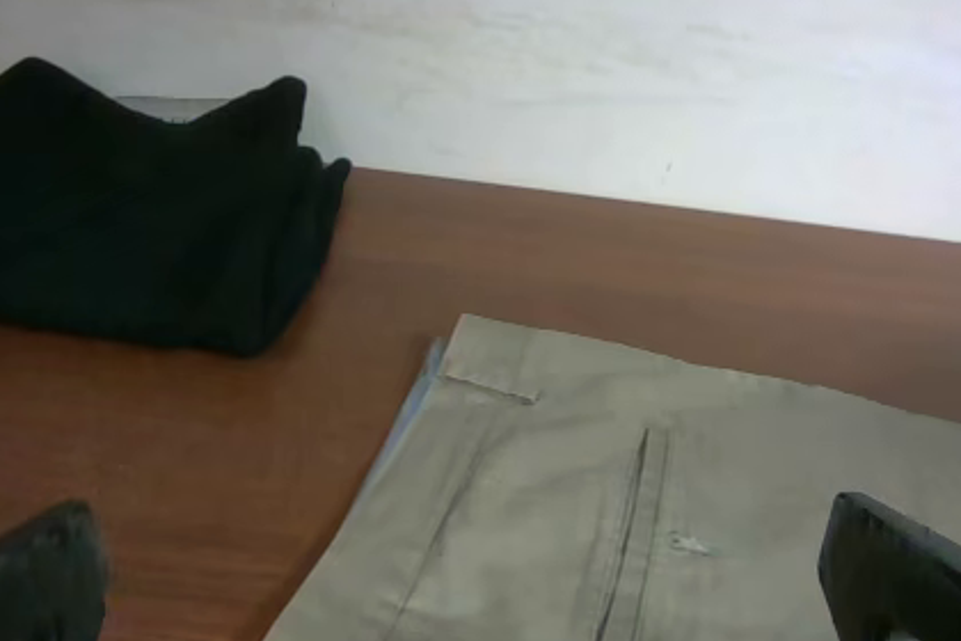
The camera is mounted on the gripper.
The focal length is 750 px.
Query: Hey, are your fingertips off to the right of the welt pocket located at [616, 628]?
Result: no
Query: In terms of horizontal position, does the black garment located at [62, 214] sit left of the gripper?
Result: yes
Query: If the robot picked up the black garment located at [62, 214], which horizontal direction would it need to carry it to reach the khaki shorts located at [582, 536]?
Result: right
Query: Relative to the black garment located at [62, 214], is the khaki shorts located at [582, 536] up or down in the image?
Result: down
Query: To widen the gap from the welt pocket located at [616, 628], which vertical direction should the gripper move in the picture?
Result: up
Query: Along the gripper's pointing axis, does a displacement of 40 centimetres bring the fingertips beyond the plane level with the khaki shorts located at [582, 536]?
Result: yes
